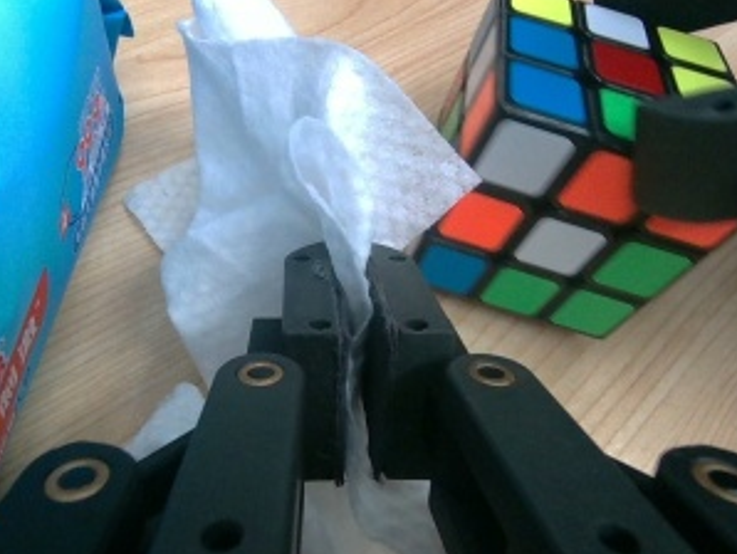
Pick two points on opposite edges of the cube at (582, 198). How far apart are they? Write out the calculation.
Actual span ≈ 7.4 cm
Edges: (547, 318), (636, 19)
Apparent span = sqrt((636 - 547)^2 + (318 - 19)^2) = 312 px
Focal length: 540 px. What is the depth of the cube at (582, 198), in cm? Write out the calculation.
Distance = focal length * actual span / apparent span = 540 * 7.4 / 312 = 12.8 cm
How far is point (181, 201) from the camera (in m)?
0.145
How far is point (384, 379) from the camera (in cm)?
6.4
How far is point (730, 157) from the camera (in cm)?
8.7
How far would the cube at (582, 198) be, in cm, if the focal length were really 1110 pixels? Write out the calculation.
Distance = focal length * actual span / apparent span = 1110 * 7.4 / 312 = 26.3 cm
